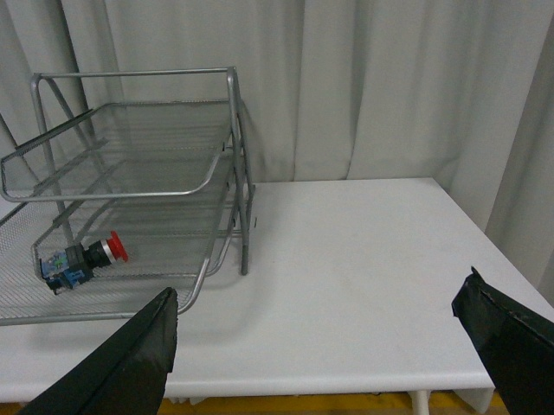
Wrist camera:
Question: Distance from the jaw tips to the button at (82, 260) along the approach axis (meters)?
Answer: 0.211 m

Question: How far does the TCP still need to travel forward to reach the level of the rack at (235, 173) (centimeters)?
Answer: 38.1 cm

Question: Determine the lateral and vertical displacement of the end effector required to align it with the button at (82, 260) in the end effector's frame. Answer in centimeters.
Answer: left: 21.4 cm, then down: 15.6 cm

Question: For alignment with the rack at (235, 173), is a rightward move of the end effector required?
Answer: no

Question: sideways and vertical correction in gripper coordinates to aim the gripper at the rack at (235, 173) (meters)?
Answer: left: 0.069 m, then down: 0.131 m

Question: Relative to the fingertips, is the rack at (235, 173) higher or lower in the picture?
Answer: higher

